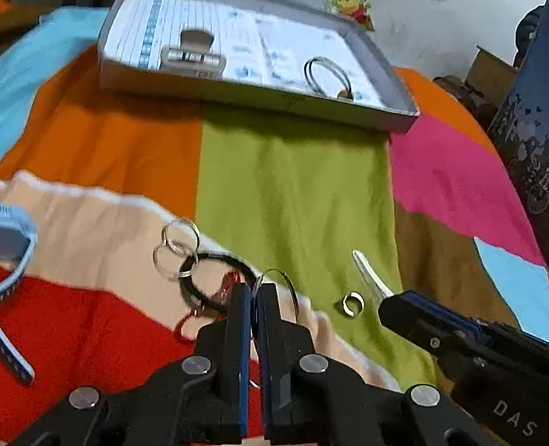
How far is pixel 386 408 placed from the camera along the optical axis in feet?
0.23

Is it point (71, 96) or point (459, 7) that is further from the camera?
point (459, 7)

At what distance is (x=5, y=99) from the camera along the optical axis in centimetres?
29.0

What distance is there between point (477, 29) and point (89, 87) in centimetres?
267.8

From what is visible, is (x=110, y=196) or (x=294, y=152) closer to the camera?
(x=110, y=196)

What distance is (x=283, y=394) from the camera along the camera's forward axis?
0.08 m

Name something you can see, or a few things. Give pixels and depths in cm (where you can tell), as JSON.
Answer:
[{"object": "black hair tie", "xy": [329, 75]}, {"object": "grey tray", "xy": [256, 93], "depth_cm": 31.0}]

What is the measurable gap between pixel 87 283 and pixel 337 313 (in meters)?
0.18

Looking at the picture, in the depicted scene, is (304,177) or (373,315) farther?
(304,177)

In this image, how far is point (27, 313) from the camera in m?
0.17

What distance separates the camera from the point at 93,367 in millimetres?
163

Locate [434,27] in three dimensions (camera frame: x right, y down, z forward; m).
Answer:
(1.114, -1.299, 2.012)

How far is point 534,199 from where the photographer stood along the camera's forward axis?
954 millimetres

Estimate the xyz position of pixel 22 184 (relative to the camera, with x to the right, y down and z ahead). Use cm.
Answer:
(-18.8, -2.7, 22.1)

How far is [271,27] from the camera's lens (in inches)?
17.49

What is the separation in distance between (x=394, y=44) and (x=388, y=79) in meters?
2.05

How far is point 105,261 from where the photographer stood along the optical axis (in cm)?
20.9

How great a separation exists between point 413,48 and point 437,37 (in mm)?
212
